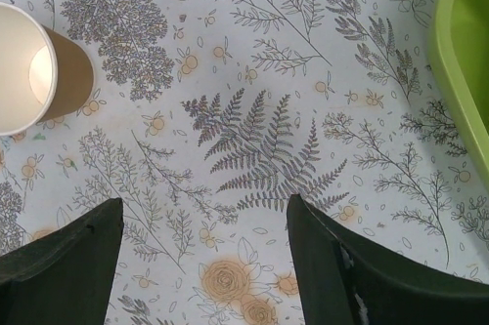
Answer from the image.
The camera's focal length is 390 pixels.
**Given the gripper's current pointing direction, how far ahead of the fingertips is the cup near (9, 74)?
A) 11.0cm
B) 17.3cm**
B)

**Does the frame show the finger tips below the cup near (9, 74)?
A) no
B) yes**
B)

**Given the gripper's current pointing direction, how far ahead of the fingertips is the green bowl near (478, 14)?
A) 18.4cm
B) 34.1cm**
A)

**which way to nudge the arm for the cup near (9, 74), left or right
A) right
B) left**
B)

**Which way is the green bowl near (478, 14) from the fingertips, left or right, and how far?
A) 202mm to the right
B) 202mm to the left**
A)

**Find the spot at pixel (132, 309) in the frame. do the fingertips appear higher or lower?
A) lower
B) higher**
B)

